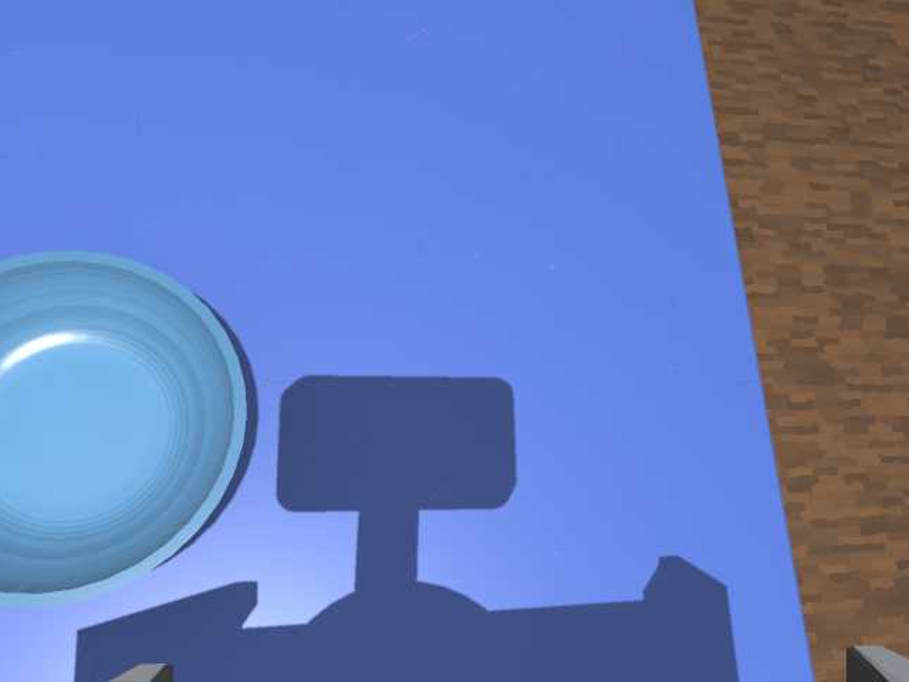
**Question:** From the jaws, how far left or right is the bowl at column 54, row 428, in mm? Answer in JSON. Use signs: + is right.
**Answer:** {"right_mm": -118}

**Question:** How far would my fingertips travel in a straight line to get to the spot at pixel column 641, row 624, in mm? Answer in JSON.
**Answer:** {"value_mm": 116}

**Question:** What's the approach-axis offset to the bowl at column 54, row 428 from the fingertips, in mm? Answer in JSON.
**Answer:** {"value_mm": 85}

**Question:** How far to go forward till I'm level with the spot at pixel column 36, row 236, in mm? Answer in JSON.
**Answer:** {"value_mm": 107}

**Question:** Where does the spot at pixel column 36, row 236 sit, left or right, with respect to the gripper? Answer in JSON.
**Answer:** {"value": "left"}

